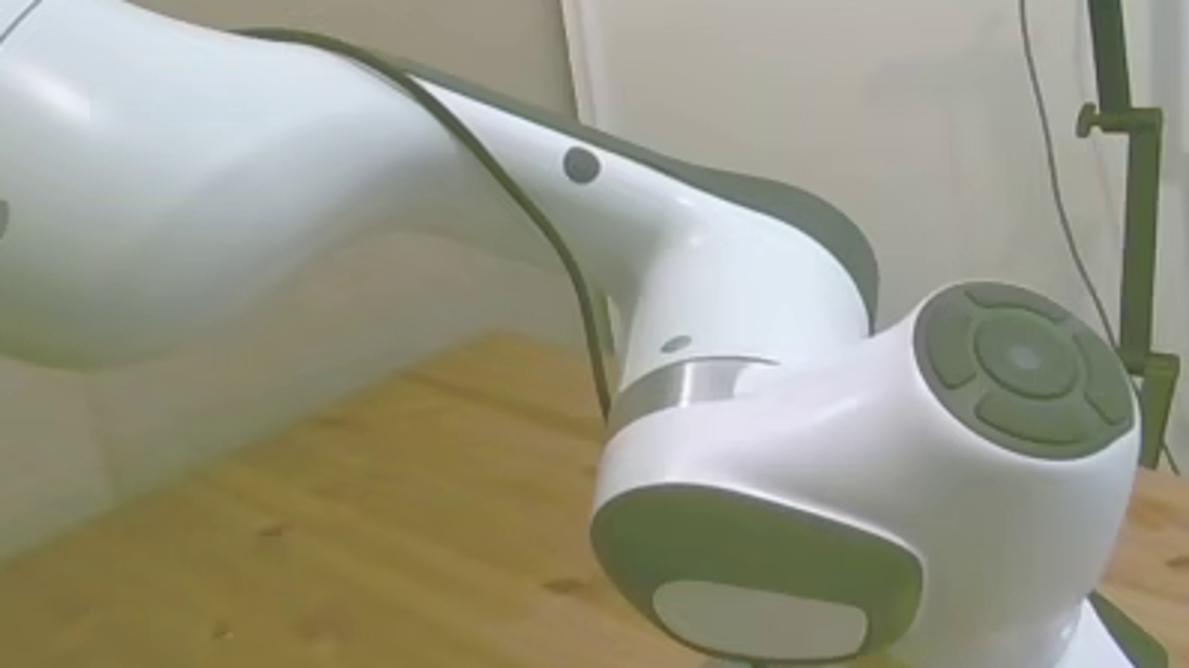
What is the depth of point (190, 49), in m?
0.340
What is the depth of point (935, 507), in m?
0.354
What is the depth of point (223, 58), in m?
0.347
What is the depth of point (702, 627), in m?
0.388
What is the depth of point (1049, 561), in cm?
35.9
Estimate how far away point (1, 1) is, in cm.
31.3
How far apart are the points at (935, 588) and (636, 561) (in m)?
0.097
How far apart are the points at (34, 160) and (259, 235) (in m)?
0.062
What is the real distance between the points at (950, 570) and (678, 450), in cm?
9.4
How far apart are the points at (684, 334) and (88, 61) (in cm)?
20.7
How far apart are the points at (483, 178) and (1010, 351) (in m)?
0.191
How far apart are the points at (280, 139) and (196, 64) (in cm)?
3.1
